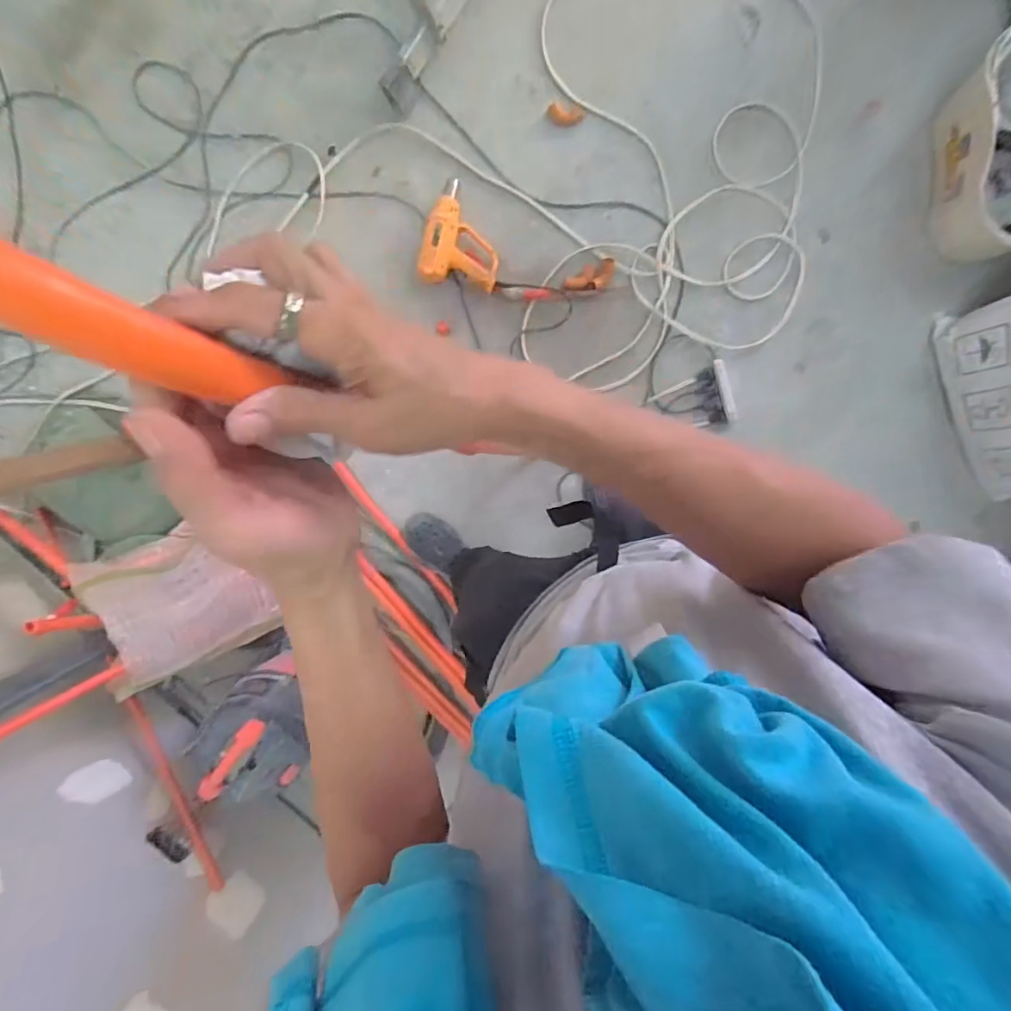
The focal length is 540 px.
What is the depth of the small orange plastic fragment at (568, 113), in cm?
132.7
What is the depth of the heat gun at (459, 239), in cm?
135.7
